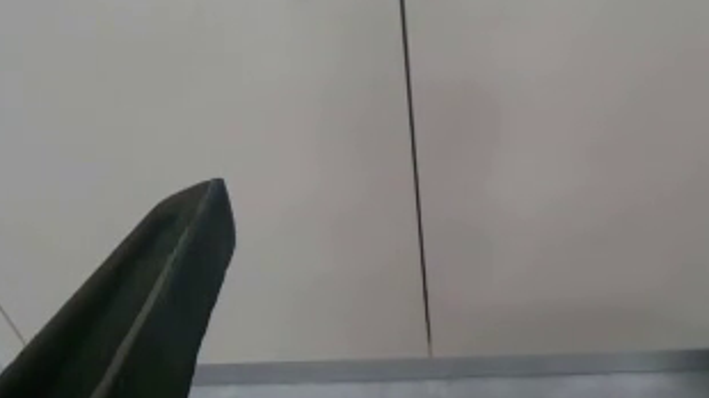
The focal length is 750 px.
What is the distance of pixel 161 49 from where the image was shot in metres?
0.54

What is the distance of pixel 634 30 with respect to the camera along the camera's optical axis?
50.5cm

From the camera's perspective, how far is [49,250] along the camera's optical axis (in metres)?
0.68

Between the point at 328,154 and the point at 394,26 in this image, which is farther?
the point at 328,154

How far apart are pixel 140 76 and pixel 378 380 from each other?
0.48 m

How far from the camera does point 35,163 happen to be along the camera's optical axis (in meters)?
0.61

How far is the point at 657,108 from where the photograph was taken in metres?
0.55

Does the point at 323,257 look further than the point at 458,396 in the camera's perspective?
No

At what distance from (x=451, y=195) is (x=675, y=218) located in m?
0.20

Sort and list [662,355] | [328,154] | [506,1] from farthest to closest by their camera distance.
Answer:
[662,355] → [328,154] → [506,1]

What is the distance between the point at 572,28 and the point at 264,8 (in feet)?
0.69

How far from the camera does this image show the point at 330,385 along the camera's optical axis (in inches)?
35.01

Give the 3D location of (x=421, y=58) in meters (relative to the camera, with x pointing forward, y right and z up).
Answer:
(0.533, 0.049, 0.099)

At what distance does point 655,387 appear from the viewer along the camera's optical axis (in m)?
0.83

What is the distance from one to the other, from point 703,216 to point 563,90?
19.0cm

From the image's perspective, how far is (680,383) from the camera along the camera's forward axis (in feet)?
2.74

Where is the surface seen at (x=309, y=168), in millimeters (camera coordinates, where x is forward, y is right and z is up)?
(605, -33, 24)

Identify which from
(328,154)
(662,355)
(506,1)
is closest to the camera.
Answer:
(506,1)

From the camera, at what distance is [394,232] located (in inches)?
25.63

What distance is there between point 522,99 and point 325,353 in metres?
0.35

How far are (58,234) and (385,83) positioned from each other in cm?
31.4

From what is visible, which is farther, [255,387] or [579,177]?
[255,387]

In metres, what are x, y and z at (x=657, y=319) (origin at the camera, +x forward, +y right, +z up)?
(0.714, 0.305, -0.121)
